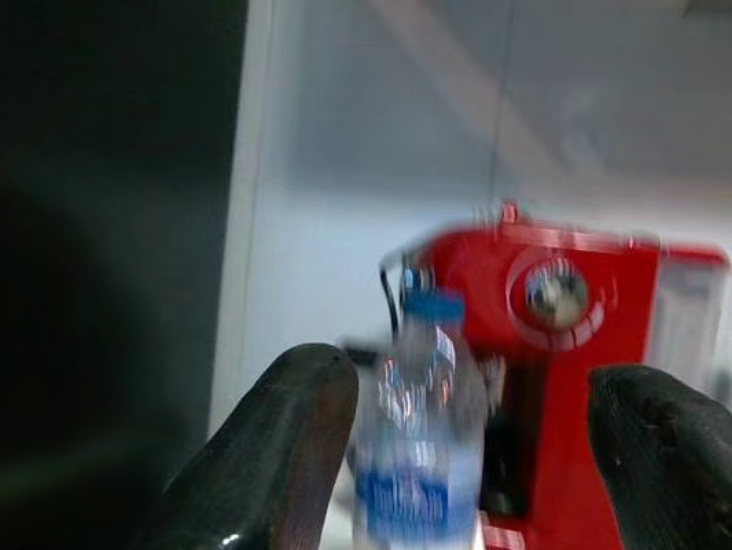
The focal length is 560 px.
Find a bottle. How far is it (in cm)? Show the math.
Position in the image: (420, 440)
Edges: (354, 472), (480, 483)
Span in pixels = √((480 - 354)² + (483 - 472)²) = 126 px
True span ≈ 6.1 cm
Distance = focal length × true span / span in pixels = 560 × 6.1 / 126 = 27.1 cm
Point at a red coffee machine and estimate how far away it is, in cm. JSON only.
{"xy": [565, 301], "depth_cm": 42.0}
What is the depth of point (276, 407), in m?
0.072
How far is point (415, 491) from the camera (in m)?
0.251
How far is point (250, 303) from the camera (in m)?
0.694
